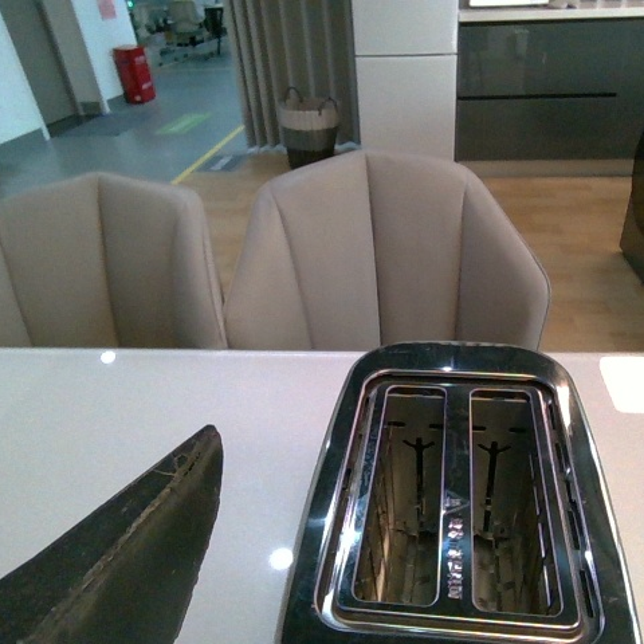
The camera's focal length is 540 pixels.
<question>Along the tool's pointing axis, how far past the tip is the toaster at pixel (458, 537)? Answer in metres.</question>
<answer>0.093 m.</answer>
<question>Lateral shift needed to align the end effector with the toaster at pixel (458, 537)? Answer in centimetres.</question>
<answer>Right by 2.1 cm.</answer>
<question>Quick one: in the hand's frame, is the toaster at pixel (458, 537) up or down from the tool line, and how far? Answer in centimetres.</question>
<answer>Down by 14.3 cm.</answer>
